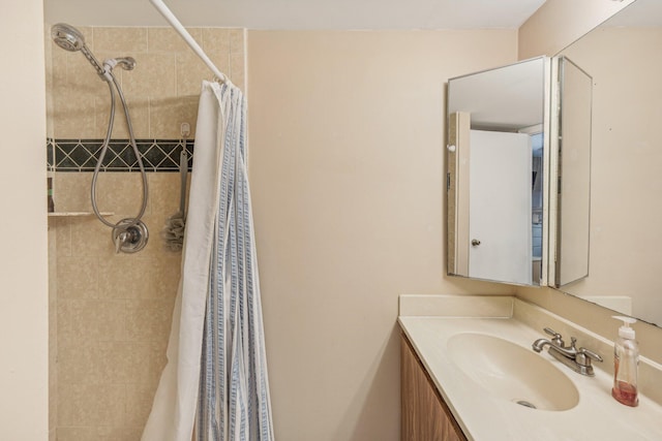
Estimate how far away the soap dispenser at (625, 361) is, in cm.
73.6
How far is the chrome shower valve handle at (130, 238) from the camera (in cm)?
125.5
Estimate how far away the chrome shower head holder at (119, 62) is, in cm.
118.2
